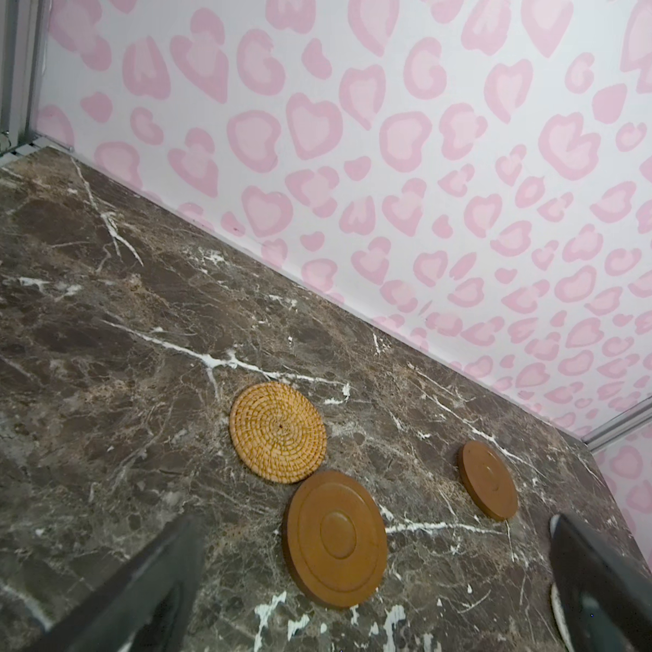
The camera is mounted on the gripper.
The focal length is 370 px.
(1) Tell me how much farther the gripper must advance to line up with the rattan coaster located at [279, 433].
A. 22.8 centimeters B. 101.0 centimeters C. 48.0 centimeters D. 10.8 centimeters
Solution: A
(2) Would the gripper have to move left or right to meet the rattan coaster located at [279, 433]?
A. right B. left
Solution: B
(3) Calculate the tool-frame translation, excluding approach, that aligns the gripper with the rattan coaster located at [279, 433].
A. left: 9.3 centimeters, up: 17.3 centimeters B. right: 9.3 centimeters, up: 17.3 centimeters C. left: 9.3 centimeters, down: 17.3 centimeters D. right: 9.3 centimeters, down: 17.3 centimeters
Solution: C
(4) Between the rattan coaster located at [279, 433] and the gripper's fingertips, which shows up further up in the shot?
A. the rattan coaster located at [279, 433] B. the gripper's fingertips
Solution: A
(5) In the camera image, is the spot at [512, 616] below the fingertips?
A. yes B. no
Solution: A
